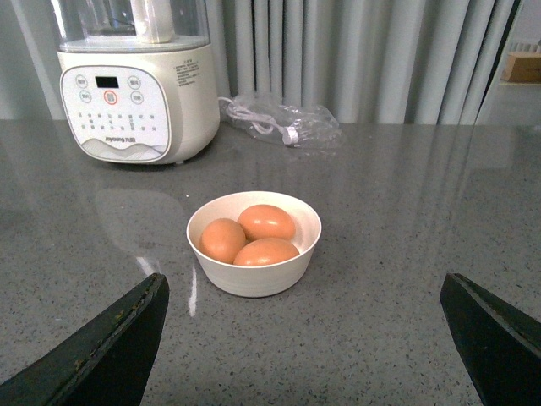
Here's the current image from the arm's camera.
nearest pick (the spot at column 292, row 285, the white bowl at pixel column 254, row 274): The white bowl at pixel column 254, row 274.
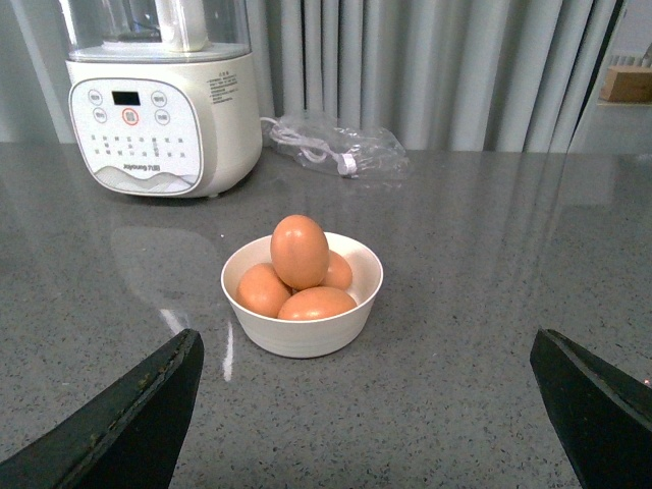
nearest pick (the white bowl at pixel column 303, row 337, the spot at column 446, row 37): The white bowl at pixel column 303, row 337.
